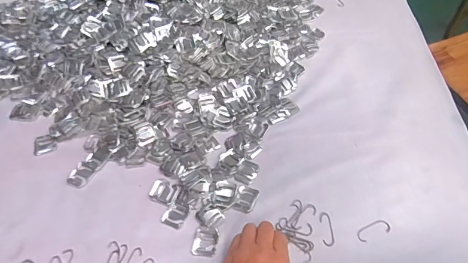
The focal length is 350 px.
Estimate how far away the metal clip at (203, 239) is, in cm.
44.6
